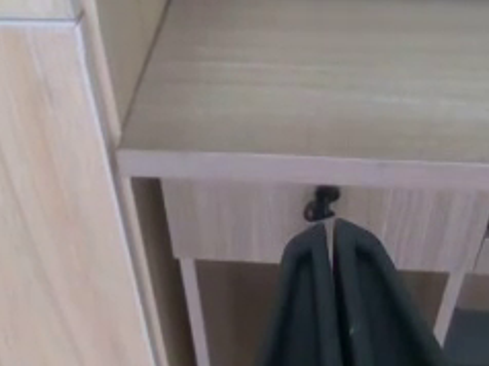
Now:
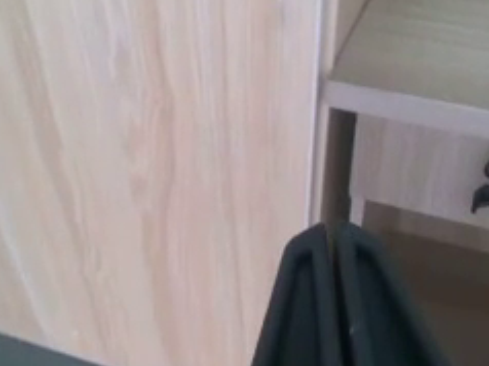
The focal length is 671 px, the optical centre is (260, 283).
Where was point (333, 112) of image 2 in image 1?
[135, 180]
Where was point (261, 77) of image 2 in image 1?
[44, 156]
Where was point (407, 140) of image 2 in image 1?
[220, 195]
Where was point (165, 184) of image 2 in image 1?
out of view
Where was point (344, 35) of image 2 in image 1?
[128, 95]
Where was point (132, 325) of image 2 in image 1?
out of view
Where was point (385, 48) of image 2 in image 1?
[176, 100]
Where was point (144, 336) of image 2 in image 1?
out of view
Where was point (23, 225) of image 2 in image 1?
out of view
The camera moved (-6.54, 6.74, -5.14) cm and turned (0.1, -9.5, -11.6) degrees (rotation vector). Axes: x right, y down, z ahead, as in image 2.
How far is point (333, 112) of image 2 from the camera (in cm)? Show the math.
Same point in image 1: (135, 180)
Lens distortion: small
Corrected for the turn = (135, 180) rotated by (-0.1, 9.5, 11.6) degrees = (270, 171)
Parallax in x = 270 - 333 = -63 px
Pixels from centre = 270 - 260 = 10 px
Depth = (focal length * move right - pixels from centre * move ahead) / parallax = (671 * (-6.54) - 10 * (-5.14)) / (-63) = (-4388.34 - (-51.4)) / (-63) = -4336.94 / (-63) = 68.8 cm
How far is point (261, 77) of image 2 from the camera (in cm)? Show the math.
Same point in image 1: (44, 156)
Lens distortion: small
Corrected for the turn = (44, 156) rotated by (-0.1, 9.5, 11.6) degrees = (189, 133)
Parallax in x = 189 - 261 = -72 px
Pixels from centre = 189 - 260 = -71 px
Depth = (focal length * move right - pixels from centre * move ahead) / parallax = (671 * (-6.54) - (-71) * (-5.14)) / (-72) = (-4388.34 - 364.94) / (-72) = -4753.28 / (-72) = 66.0 cm
